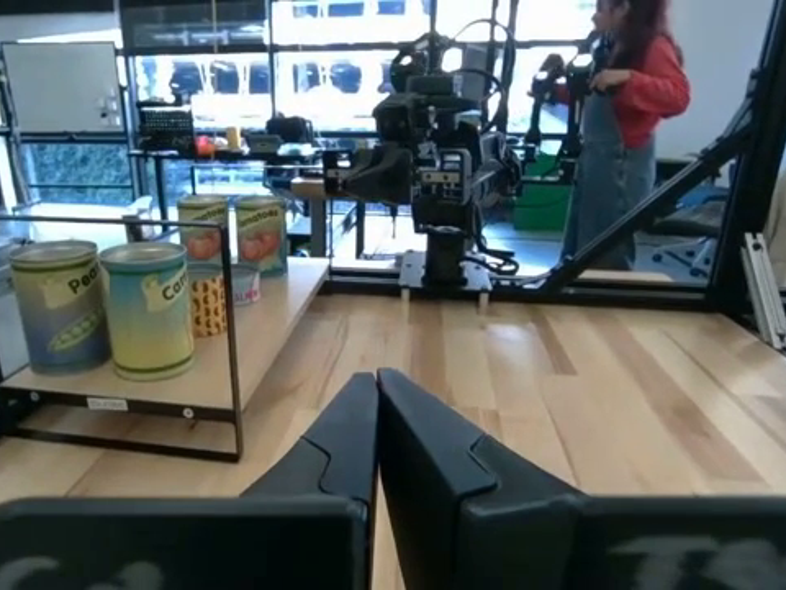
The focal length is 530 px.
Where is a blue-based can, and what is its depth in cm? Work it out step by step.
Position in the image: (146, 267)
Edge pixels: (142, 243), (157, 379)
Span in the image = √((157 − 142)² + (379 − 243)²) = 137 px
True span ≈ 10.9 cm
Depth = focal length × true span ÷ span in the image = 530 × 10.9 ÷ 137 = 42.2 cm
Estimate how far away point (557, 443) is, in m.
0.43
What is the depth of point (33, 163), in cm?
435.6
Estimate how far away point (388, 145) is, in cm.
59.8
